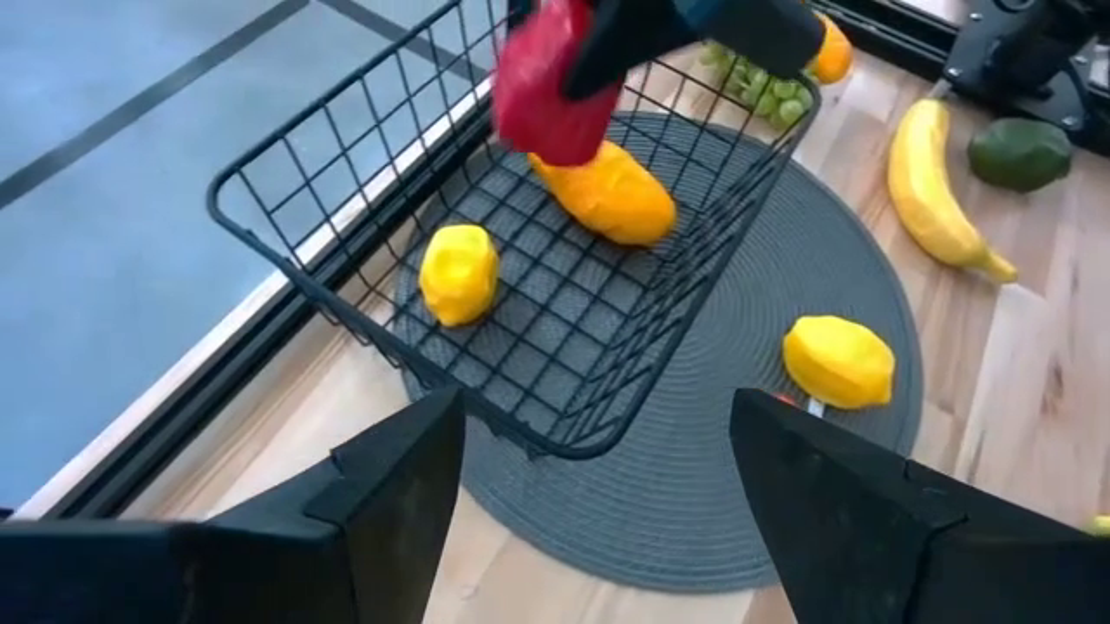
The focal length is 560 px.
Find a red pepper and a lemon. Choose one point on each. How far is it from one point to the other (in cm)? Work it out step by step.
Red pepper: at (548, 127), depth ≈ 25.7 cm
Lemon: at (460, 257), depth ≈ 34.7 cm
Offset across the image ≈ 7.5 cm
Depth offset = 34.7 − 25.7 = 9.0 cm
Total distance = √(offset across the image² + depth offset²) = √(7.5² + 9.0²) = 11.7 cm
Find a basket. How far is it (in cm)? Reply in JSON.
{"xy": [573, 363], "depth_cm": 36.9}
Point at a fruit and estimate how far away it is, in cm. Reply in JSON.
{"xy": [942, 231], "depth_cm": 43.4}
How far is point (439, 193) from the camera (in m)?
0.417
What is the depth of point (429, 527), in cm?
8.5
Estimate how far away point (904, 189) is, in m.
0.459
